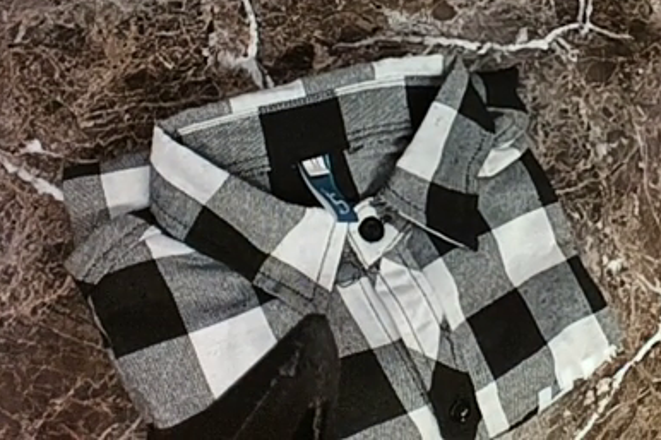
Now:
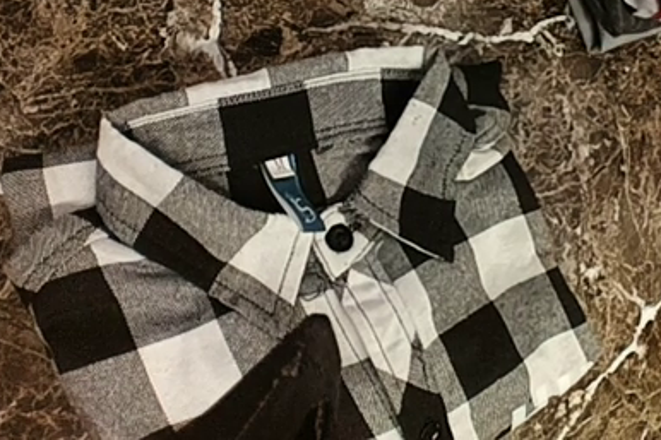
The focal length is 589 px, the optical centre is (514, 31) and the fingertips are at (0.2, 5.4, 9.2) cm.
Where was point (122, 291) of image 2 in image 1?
[174, 282]
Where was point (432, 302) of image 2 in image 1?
[458, 287]
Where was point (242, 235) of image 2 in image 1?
[283, 227]
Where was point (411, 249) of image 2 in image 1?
[438, 238]
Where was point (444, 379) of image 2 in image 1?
[472, 359]
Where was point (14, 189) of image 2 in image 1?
[74, 194]
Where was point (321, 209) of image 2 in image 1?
[354, 203]
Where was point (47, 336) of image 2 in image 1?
[105, 325]
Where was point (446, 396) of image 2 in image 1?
[473, 375]
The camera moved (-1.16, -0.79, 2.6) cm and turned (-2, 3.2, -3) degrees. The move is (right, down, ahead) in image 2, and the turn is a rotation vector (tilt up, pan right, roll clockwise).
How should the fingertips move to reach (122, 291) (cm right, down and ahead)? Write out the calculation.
Same point in image 1: (174, 282)
Lens distortion: too large to triangulate
Estimated depth ≈ 17.4 cm
Right of the camera ≈ -14.9 cm
Down from the camera ≈ 9.9 cm
Offset = (right, down, depth) − fingertips = (-14.9, 9.9, 17.4) − (0.2, 5.4, 9.2) = (-15.1, 4.5, 8.2) cm
Would the fingertips close on that exact spot? no
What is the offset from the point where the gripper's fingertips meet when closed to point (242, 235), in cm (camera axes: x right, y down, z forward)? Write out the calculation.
Same point in image 1: (283, 227)
Lens distortion: too large to triangulate
Estimated depth ≈ 20.0 cm
Right of the camera ≈ -10.4 cm
Down from the camera ≈ 7.8 cm
Offset = (right, down, depth) − fingertips = (-10.4, 7.8, 20.0) − (0.2, 5.4, 9.2) = (-10.6, 2.4, 10.8) cm
Would the fingertips close on that exact spot? no
